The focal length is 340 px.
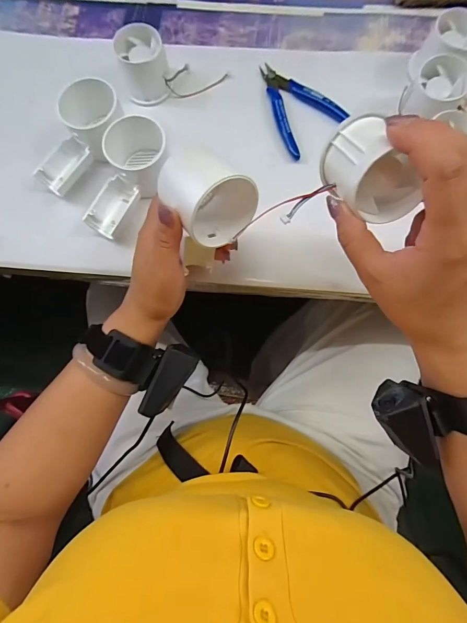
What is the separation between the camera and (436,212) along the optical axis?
183 millimetres

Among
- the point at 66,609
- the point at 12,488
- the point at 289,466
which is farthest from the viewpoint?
the point at 289,466

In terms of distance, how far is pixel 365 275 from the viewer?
22.8 centimetres

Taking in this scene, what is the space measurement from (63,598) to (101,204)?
311 mm

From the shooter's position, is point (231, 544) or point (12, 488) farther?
point (12, 488)

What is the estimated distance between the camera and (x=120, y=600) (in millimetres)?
173

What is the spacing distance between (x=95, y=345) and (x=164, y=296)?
0.08 metres

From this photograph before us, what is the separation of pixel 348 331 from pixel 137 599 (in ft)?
1.28

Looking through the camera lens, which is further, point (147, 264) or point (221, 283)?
point (221, 283)

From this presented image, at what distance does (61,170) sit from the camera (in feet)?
1.20

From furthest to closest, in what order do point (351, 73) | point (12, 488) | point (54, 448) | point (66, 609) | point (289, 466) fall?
point (351, 73)
point (289, 466)
point (54, 448)
point (12, 488)
point (66, 609)

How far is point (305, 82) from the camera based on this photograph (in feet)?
1.28

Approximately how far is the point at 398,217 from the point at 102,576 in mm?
272

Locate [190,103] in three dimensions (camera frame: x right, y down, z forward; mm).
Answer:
(-49, -238, 393)

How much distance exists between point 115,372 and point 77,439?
0.08 meters

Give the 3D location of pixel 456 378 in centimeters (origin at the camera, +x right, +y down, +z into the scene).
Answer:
(15.0, 4.5, 23.1)

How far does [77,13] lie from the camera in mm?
429

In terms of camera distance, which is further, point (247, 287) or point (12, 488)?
point (247, 287)

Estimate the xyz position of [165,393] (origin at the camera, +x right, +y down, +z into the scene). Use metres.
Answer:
(-0.063, 0.077, 0.323)

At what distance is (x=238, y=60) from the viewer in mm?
403

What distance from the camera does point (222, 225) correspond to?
284mm

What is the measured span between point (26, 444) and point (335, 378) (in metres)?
0.42

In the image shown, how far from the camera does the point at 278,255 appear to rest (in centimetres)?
35.3
